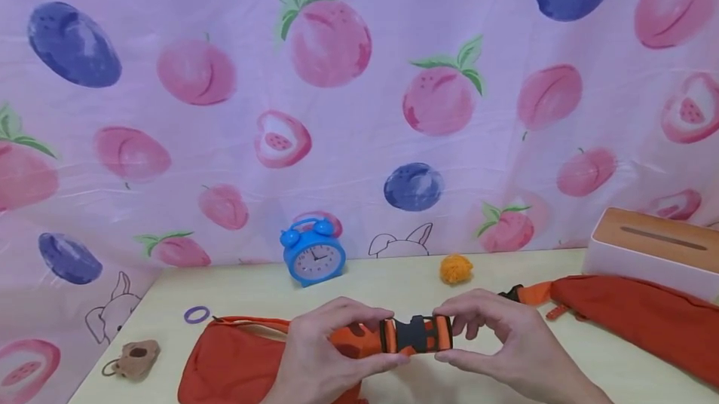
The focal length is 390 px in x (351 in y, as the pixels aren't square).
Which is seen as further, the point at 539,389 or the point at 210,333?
the point at 210,333

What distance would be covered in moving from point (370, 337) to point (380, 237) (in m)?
0.315

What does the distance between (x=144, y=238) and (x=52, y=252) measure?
16.3 cm

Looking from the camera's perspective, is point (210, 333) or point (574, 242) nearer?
point (210, 333)

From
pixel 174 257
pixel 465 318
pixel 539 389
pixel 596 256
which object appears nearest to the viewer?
pixel 539 389

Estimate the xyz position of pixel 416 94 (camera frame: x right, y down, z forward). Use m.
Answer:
(0.081, -0.169, 0.561)

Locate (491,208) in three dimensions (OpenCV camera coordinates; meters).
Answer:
(0.223, 0.013, 0.652)

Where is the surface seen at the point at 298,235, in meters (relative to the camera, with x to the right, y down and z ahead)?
(-0.103, 0.064, 0.670)

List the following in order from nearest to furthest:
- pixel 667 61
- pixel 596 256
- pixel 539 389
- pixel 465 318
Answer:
pixel 539 389, pixel 465 318, pixel 667 61, pixel 596 256

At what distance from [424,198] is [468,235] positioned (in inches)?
4.68

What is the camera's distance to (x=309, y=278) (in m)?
0.702

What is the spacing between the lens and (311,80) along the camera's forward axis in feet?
1.730

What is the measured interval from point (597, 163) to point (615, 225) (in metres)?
0.117

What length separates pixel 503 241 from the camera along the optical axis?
2.319ft

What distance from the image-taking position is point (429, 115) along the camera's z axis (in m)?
0.581

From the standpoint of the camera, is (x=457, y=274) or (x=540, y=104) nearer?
(x=540, y=104)

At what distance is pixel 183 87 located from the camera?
0.528 metres

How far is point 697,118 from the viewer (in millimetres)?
488

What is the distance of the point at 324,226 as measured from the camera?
0.691m

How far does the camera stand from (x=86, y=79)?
516mm

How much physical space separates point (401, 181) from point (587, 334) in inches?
14.87

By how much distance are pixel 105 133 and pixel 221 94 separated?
0.563ft

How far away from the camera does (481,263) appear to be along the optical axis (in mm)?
727
